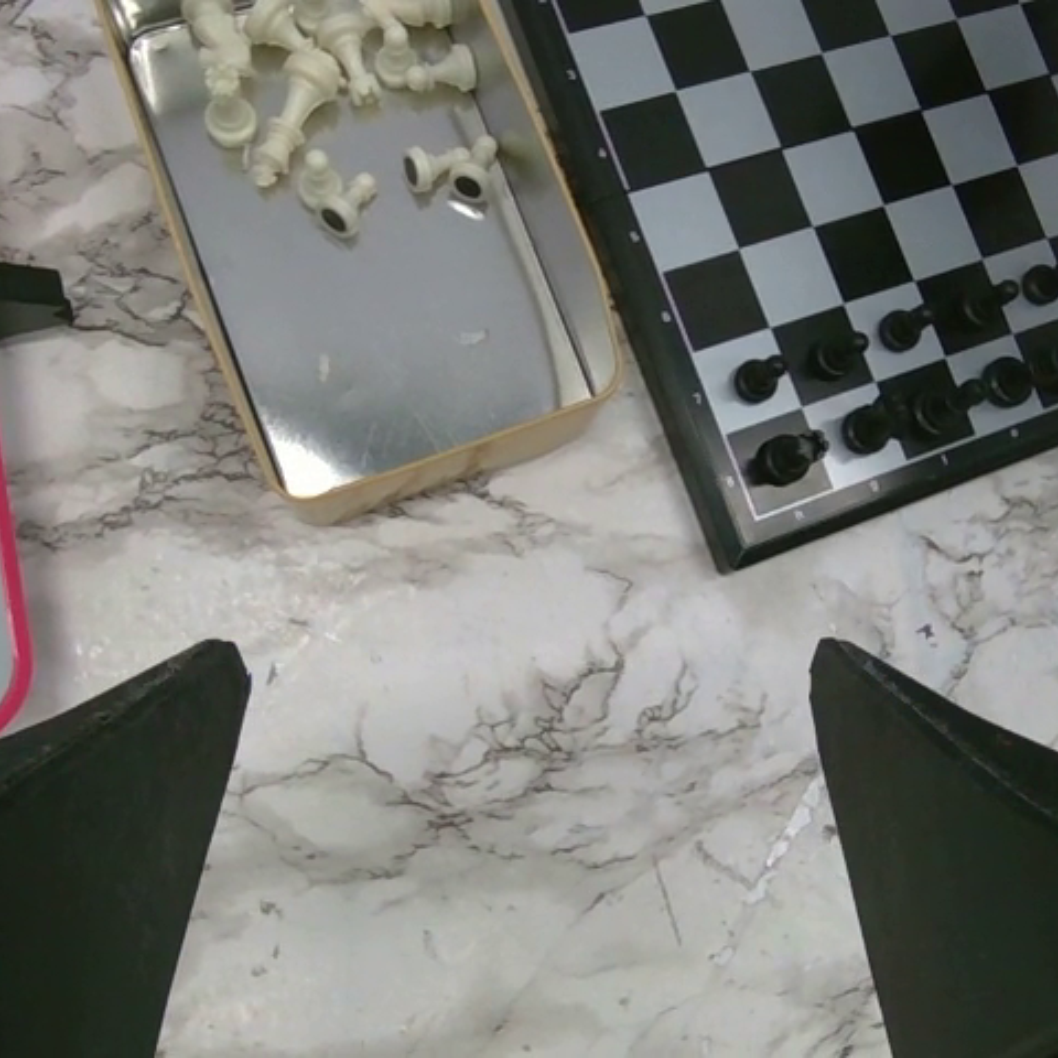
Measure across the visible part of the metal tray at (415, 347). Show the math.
True size ≈ 13.2 cm
Edge pixels: (189, 273), (548, 145)
Size in the image = √((548 − 189)² + (273 − 145)²) = 381 px
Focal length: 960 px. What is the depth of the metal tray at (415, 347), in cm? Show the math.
Depth = focal length × true size ÷ size in the image = 960 × 13.2 ÷ 381 = 33.3 cm
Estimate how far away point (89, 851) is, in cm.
10.0
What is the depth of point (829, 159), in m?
0.364
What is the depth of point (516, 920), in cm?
32.5
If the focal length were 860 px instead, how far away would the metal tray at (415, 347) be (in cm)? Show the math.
Depth = focal length × true size ÷ size in the image = 860 × 13.2 ÷ 381 = 29.8 cm
